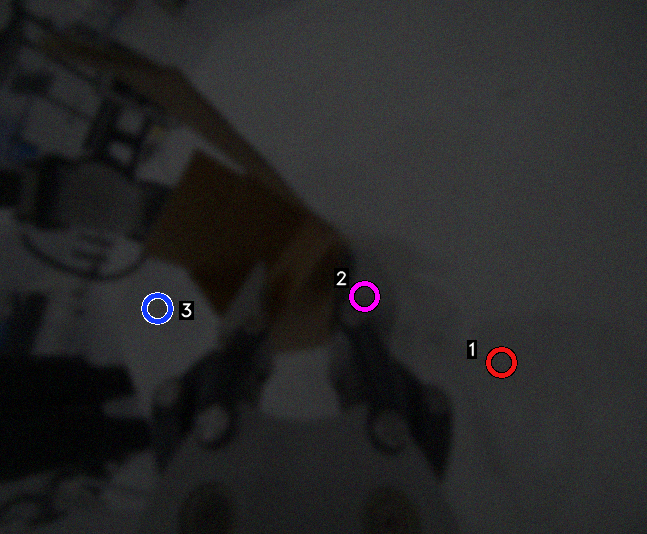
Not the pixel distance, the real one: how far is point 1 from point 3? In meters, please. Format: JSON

{"value_m": 0.396}

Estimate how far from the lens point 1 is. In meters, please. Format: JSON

{"value_m": 0.123}

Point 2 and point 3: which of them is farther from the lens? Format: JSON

{"value": "point 3"}

